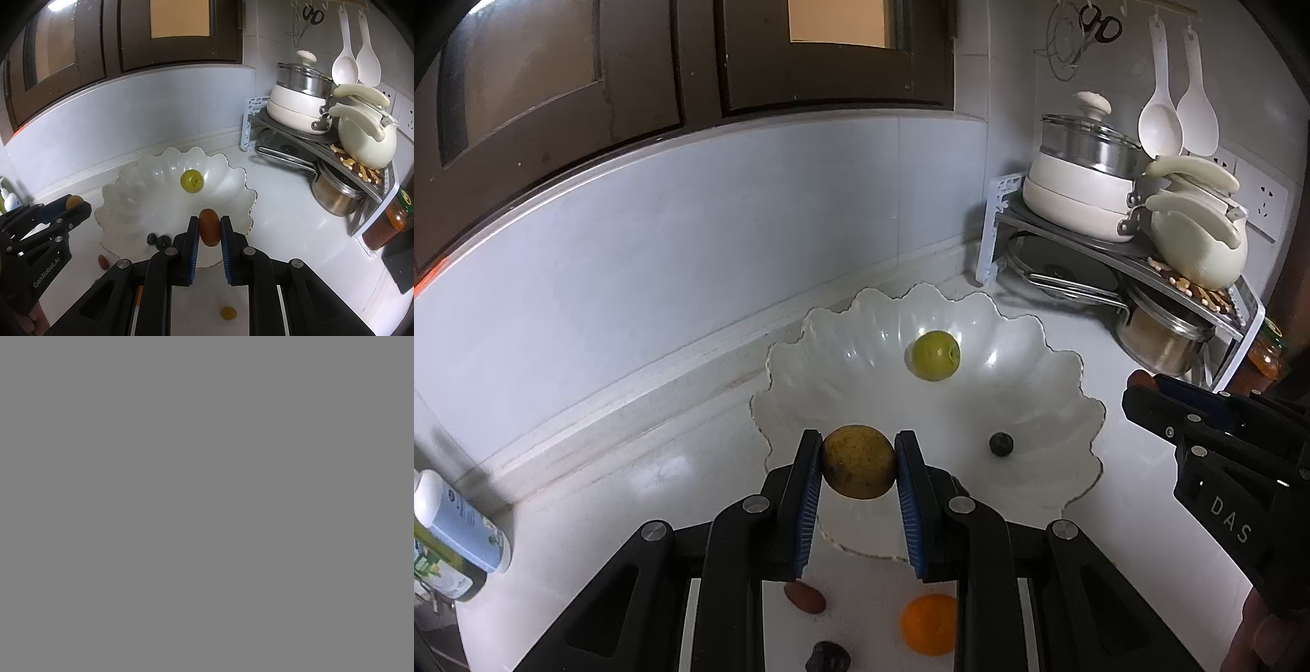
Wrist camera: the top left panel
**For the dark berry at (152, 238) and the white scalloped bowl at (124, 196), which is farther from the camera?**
the white scalloped bowl

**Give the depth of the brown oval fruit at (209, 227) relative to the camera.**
0.112 meters

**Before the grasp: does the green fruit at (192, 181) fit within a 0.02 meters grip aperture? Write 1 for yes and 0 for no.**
0

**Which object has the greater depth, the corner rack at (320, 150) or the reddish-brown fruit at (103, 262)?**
the corner rack

